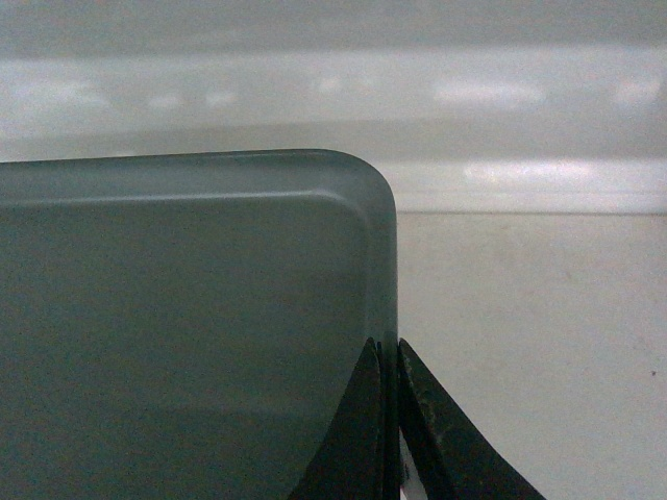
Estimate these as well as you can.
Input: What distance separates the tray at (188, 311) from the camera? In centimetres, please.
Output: 12.8 centimetres
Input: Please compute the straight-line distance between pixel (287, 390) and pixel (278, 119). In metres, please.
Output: 0.242 metres
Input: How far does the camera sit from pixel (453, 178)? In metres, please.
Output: 0.324 metres
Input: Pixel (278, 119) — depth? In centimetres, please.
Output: 30.4 centimetres
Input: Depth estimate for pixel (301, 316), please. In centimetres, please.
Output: 12.2 centimetres
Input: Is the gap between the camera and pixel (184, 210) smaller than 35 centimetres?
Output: yes
